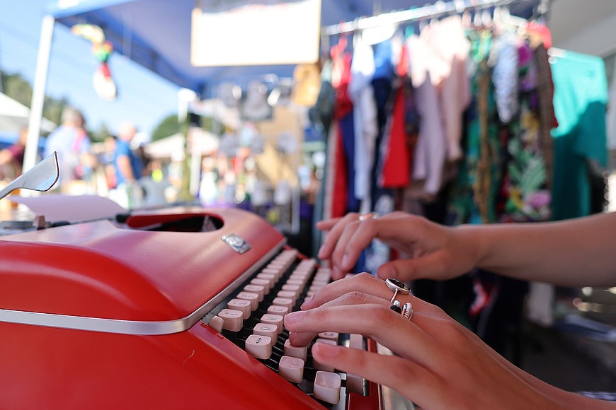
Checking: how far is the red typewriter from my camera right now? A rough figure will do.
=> about 28 cm
